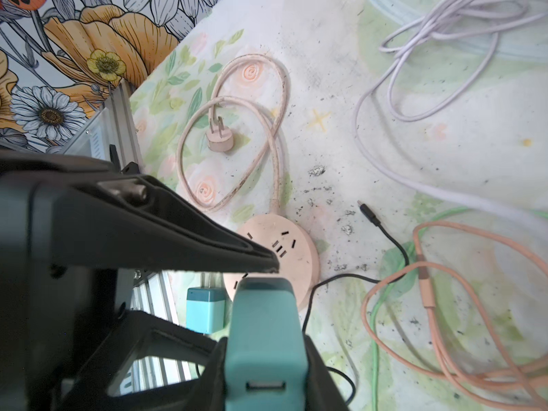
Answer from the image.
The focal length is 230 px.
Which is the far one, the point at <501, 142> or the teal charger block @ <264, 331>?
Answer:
the point at <501, 142>
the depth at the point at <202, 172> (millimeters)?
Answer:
336 millimeters
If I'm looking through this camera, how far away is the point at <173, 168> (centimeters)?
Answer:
36.5 centimeters
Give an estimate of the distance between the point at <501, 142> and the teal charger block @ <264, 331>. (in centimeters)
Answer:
24.7 centimeters
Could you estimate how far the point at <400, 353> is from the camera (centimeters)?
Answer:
19.3 centimeters
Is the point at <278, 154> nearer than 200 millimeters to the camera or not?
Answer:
no
